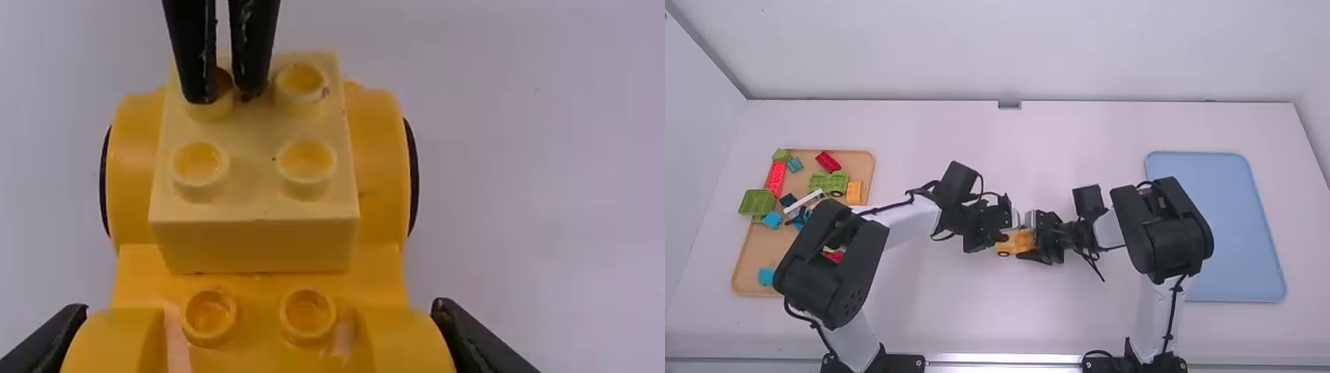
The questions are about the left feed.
Please give the horizontal and the vertical move that line up the jaws with the pale block located at (256, 236).
Just 0.0 inches left and 0.9 inches up.
